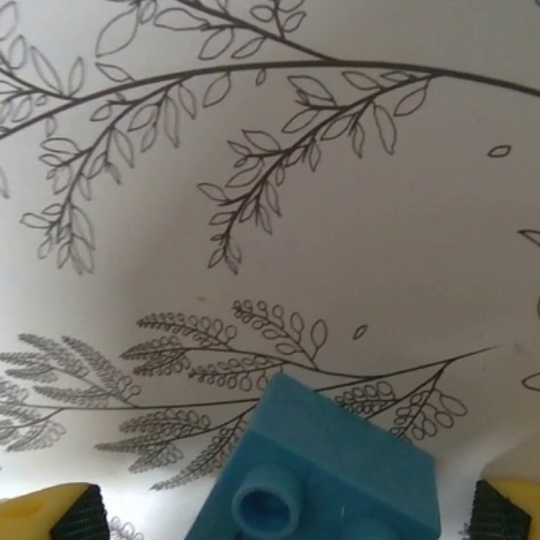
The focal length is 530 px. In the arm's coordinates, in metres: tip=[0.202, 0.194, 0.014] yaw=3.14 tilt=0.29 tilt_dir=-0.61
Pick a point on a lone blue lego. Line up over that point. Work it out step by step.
Lone blue lego: pixel (313, 520)
Going straight down, the gripper lands at: (289, 504)
Error right in the picture ≈ 0.006 m
Error up in the picture ≈ 0.008 m (measured parallel to the ground, though from here the point appears below the landing spot)
Picture right, in the arm's axes = (cos(yaw), sin(yaw)) = (cos(3.14), sin(3.14)) = (-1.000, 0.002)
Picture up, in the arm's axes = (-sin(yaw), cos(yaw)) = (-0.002, -1.000)
Move = error right × picture right + error up × picture up = 0.006 × (-1.000, 0.002) + 0.008 × (-0.002, -1.000) = (-0.006, -0.008) m
Target = tip + move = (0.202, 0.194) + (-0.006, -0.008) = (0.196, 0.186) m
Distance to move = √((-0.006)² + (-0.008)²) = 0.010 m
Lined up before moving (within 0.02 m)? 0.010 < 0.02, so yes
